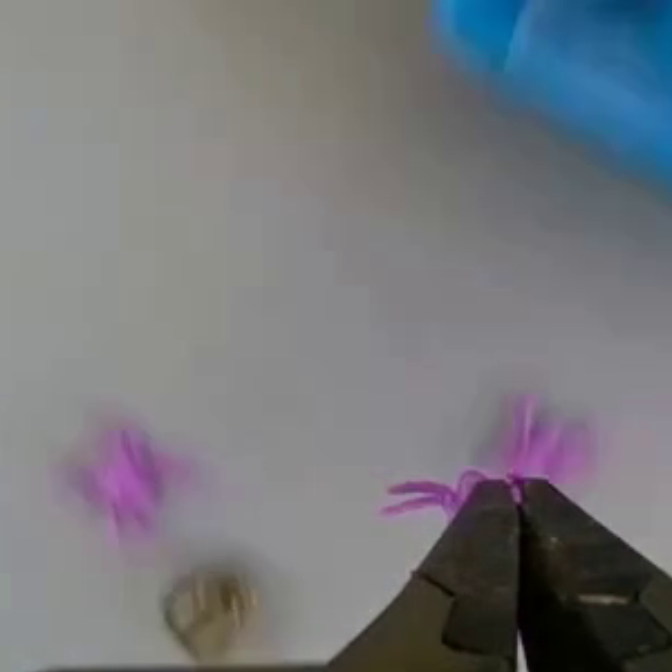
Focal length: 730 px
Which image direction, left or right, takes a centred tool away from the dark trinket?
right
In the picture, is moving to the dark trinket from the centre a move away from or towards the right edge?
away from
